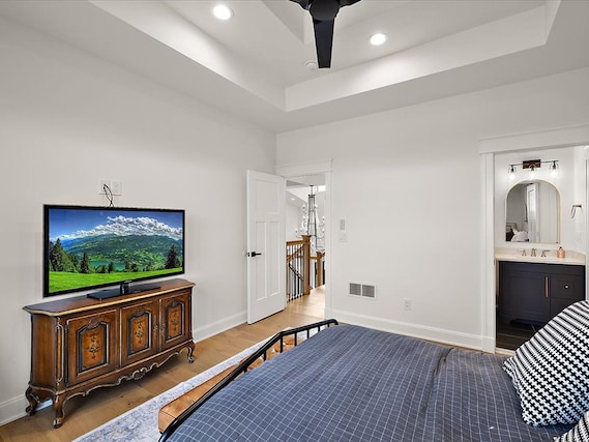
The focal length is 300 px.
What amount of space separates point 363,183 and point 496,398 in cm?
287

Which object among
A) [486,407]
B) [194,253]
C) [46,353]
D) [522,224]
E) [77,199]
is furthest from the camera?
[522,224]

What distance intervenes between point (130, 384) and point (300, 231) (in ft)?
14.0

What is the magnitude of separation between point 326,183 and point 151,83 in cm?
227

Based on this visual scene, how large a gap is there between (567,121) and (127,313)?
4076 mm

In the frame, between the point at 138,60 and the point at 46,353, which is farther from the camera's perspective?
the point at 138,60

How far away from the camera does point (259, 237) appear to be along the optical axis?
402 centimetres

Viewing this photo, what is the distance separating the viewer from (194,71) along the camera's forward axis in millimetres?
2782

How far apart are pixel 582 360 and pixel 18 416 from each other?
3200 millimetres

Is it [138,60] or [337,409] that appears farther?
[138,60]

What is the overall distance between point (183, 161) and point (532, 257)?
4.43 meters

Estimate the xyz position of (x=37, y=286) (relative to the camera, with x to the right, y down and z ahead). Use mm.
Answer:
(-1831, 466, 2255)

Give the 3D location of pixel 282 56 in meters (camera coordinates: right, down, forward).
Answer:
(-0.12, -1.63, 3.01)

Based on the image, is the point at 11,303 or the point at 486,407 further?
the point at 11,303

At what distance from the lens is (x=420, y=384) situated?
129 centimetres

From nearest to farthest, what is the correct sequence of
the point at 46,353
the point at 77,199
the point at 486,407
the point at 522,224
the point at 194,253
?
1. the point at 486,407
2. the point at 46,353
3. the point at 77,199
4. the point at 194,253
5. the point at 522,224

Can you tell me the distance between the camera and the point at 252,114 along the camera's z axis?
3.80 m

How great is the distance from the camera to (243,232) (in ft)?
13.2

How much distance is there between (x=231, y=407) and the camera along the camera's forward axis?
1138mm

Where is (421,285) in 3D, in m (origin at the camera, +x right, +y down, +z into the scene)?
(1.45, 0.73, 3.39)

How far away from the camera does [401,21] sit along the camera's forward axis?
244cm

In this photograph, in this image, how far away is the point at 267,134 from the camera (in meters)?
4.43

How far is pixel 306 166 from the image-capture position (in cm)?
424
